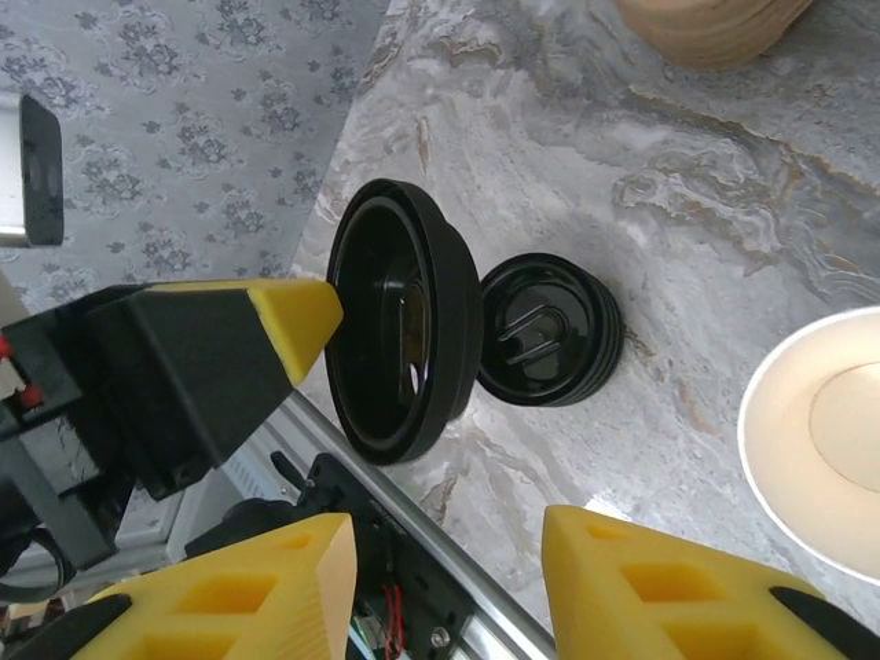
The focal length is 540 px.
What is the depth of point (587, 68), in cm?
36.7
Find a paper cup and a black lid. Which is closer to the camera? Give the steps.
Paper cup: at (807, 429), depth ≈ 26.4 cm
Black lid: at (554, 323), depth ≈ 32.2 cm
Comparison: 26.4 < 32.2
Closer: paper cup
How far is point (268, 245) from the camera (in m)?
0.611
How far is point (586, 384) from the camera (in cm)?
30.0
